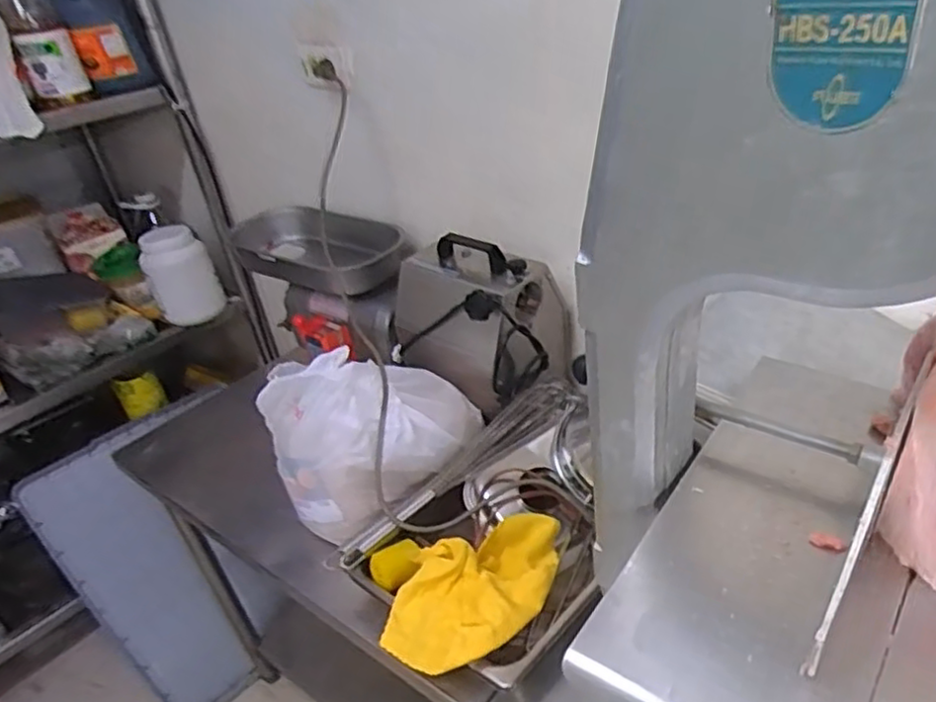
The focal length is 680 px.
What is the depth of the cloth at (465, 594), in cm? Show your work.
Opposite edges: (371, 568), (558, 568)
Real span ≈ 24.7 cm
Apparent span = 558 - 371 = 187 px
Depth = focal length · real span / apparent span = 680 · 24.7 / 187 = 89.8 cm
